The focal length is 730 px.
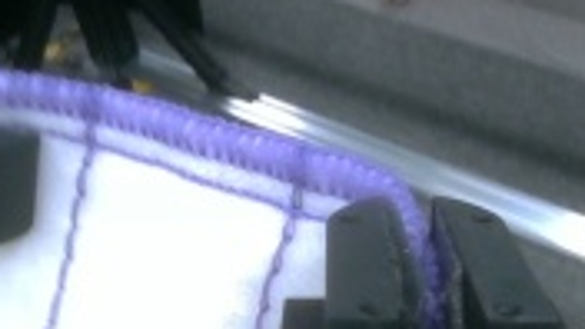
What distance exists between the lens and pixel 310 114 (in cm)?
150.4

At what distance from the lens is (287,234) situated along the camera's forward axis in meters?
0.115

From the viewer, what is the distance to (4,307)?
13.0 centimetres

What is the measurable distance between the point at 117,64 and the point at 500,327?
166.3cm

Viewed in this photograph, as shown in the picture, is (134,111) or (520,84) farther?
(520,84)

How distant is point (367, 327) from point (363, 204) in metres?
0.037

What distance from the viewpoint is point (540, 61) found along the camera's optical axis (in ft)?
5.072

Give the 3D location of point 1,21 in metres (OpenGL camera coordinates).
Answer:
(-0.541, 0.265, -1.407)

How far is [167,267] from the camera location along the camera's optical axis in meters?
0.123

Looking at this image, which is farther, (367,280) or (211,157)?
(211,157)

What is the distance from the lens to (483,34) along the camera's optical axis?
163.0 cm

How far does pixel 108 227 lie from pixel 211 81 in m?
1.441

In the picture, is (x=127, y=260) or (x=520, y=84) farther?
(x=520, y=84)

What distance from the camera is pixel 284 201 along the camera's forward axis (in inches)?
4.61

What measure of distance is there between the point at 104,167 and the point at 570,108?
4.703ft

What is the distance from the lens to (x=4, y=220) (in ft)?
0.421

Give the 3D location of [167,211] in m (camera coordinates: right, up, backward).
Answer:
(-0.021, -0.008, -0.124)
